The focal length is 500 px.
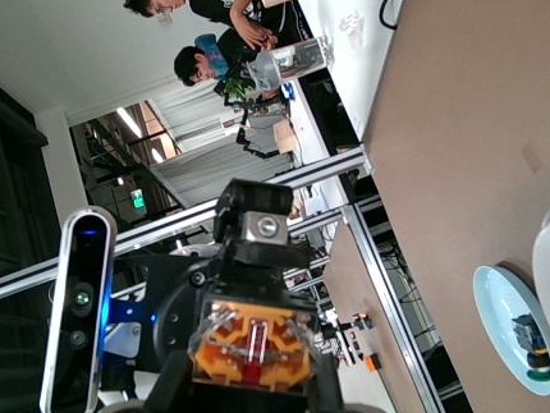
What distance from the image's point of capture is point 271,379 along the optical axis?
5.82 inches

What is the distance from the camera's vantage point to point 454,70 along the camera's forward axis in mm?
609

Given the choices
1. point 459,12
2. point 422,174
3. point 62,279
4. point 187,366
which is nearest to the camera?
point 187,366

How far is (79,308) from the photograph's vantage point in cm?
31.0

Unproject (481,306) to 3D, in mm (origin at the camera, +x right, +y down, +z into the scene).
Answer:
(311, 150, 734)

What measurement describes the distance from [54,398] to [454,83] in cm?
55.5

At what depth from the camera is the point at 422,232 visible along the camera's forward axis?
3.222ft

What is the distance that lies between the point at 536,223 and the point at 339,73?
2.371ft

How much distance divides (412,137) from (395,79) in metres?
0.102

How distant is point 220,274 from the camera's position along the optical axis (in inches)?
7.44

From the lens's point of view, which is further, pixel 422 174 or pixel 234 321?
pixel 422 174

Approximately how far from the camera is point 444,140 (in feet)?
2.349

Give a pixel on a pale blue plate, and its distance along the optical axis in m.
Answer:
(521, 336), 0.616 m

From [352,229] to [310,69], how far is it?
30.30 inches

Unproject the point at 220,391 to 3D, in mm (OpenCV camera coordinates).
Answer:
(-16, 55, 147)

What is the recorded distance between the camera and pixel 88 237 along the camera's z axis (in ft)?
1.015

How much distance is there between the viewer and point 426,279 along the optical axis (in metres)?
1.074

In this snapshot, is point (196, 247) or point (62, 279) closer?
point (62, 279)
